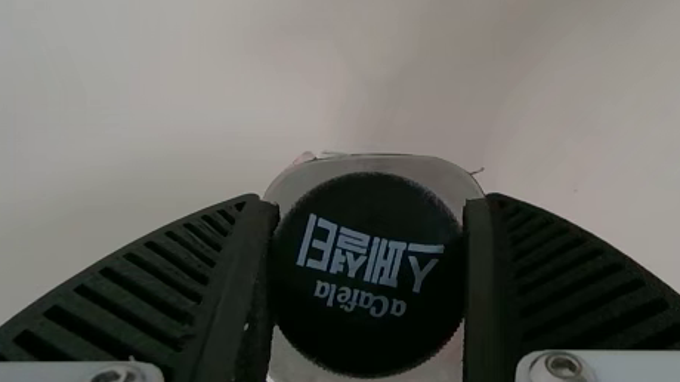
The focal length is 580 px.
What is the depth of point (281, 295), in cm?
10.9
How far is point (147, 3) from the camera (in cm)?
32.8
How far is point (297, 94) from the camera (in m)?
0.316
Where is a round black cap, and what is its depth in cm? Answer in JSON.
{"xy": [364, 276], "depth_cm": 10.9}
